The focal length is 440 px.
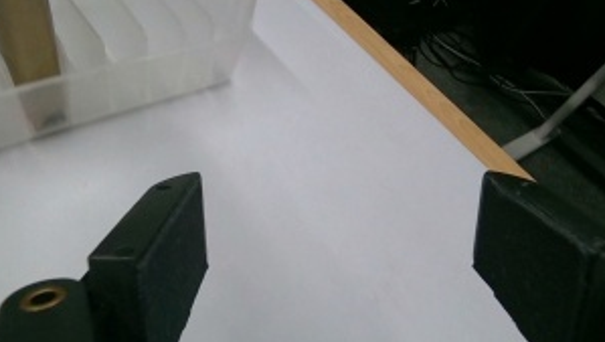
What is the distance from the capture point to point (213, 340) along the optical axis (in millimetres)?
234

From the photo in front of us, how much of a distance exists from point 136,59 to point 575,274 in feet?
0.849

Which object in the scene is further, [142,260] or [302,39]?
[302,39]

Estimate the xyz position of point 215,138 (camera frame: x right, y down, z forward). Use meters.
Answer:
(-0.063, -0.023, 0.316)

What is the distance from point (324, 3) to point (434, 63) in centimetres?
139.5

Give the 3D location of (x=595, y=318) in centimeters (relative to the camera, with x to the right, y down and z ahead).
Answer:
(4.6, 2.3, 6.8)

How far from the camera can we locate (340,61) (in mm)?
418

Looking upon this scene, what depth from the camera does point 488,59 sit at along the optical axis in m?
1.819

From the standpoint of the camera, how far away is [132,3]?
335 mm

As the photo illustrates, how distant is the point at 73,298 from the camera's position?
0.207ft

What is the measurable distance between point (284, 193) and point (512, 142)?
1.504 metres

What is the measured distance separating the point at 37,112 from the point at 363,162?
0.736 feet

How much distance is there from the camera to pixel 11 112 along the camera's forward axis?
23.9 centimetres

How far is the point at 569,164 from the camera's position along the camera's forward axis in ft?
5.193

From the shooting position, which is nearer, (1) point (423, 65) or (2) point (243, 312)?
(2) point (243, 312)

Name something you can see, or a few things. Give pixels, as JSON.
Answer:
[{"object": "ribbed container", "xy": [148, 39]}]

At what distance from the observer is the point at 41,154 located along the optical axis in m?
0.266

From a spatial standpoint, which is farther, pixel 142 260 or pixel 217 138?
pixel 217 138
